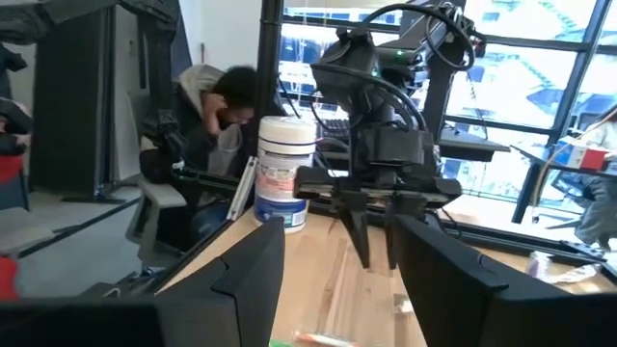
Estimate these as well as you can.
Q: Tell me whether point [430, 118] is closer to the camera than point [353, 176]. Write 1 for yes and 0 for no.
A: 0
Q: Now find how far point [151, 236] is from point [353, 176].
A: Roughly 106.9 cm.
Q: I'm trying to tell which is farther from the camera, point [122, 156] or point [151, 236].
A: point [122, 156]
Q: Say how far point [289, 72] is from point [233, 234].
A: Best guess: 314.8 cm.
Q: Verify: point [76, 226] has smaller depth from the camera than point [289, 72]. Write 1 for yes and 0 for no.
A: 1
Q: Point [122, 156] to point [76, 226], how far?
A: Somewhere around 83.7 cm.
